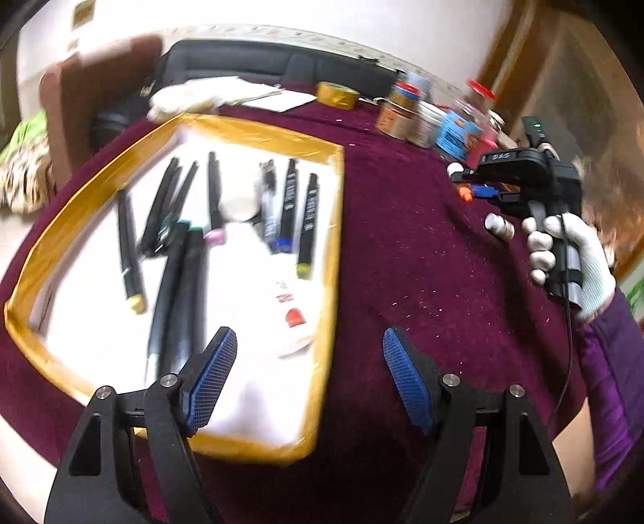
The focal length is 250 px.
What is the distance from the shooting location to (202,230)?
187 millimetres

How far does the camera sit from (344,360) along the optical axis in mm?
166

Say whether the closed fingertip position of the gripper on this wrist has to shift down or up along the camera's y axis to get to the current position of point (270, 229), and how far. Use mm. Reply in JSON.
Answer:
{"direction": "up", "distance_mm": 66}

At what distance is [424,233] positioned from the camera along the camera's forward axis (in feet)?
0.947

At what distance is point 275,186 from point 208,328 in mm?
167

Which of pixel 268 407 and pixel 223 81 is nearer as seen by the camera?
pixel 268 407

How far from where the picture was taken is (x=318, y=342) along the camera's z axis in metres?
0.136

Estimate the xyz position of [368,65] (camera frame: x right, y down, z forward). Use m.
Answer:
(0.364, -1.255, 1.163)

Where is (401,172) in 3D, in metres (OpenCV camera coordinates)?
(0.157, -0.159, 0.384)

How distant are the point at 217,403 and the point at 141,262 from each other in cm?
12.2

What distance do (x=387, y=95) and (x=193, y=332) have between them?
67.16 inches

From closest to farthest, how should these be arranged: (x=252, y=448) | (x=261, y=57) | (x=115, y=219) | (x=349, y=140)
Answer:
(x=252, y=448) < (x=115, y=219) < (x=349, y=140) < (x=261, y=57)

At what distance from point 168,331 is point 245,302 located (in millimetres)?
59

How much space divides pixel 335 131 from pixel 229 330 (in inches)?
16.86

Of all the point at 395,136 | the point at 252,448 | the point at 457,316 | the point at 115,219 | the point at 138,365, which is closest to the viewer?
the point at 252,448

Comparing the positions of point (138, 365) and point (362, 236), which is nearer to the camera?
point (138, 365)

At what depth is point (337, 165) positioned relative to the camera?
0.842ft

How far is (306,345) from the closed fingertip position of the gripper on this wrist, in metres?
0.037

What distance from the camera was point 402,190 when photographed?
13.46 inches

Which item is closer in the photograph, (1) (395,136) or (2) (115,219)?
(2) (115,219)

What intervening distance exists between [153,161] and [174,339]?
0.748 feet

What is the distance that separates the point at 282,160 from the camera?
0.959 ft

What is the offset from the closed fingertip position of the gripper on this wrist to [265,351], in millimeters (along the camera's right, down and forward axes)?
(-29, 21, 23)

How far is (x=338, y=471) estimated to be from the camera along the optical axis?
0.115 m

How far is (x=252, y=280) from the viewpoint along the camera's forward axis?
0.184 metres

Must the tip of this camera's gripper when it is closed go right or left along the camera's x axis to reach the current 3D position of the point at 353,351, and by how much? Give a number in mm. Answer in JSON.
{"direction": "right", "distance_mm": 31}

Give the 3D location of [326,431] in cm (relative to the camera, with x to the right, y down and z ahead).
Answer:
(1.0, 10.4, 13.1)
